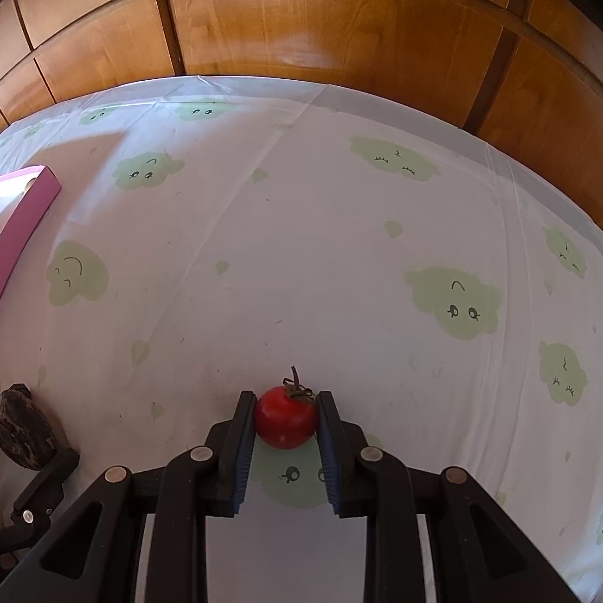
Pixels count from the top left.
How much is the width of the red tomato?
28mm.
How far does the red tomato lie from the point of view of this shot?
105mm.
